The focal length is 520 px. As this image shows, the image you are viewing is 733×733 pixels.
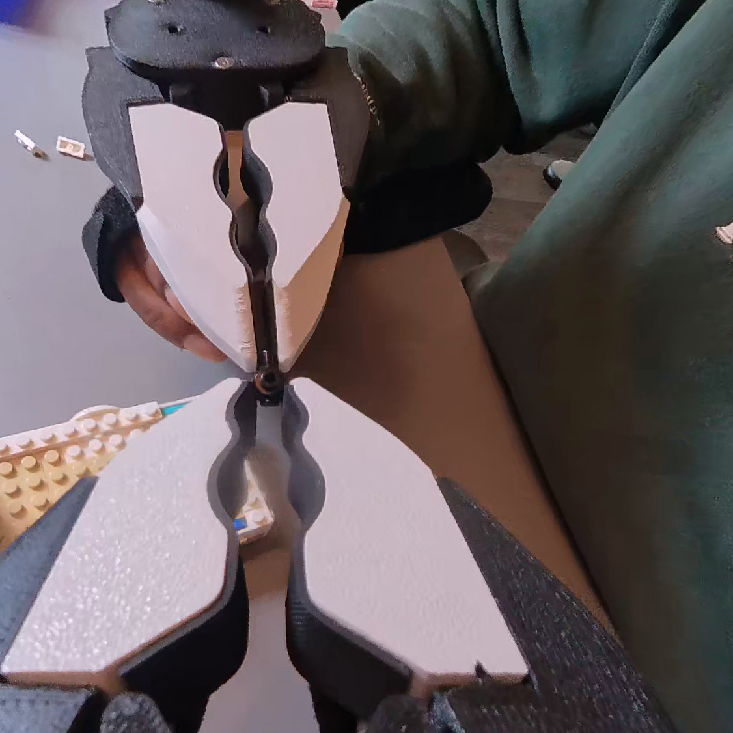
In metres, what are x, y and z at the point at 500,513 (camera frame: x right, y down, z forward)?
(0.062, 0.072, 0.263)

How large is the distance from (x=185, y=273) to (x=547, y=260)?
21.7cm

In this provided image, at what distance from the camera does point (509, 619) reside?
7.2cm

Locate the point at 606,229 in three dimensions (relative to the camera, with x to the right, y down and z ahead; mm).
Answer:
(106, -61, 278)

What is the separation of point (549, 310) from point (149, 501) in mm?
254

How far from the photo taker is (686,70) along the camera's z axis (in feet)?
0.856

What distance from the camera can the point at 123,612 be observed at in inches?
2.44

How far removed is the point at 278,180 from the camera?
15.9cm

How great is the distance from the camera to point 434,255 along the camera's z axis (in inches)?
14.90

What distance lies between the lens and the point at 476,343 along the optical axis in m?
0.337

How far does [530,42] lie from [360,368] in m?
0.224

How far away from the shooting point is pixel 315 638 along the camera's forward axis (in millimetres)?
67

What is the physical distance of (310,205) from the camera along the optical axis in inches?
6.17

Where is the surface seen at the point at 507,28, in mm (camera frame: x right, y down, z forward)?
(76, -196, 357)

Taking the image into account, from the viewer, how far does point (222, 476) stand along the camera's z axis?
0.300 ft
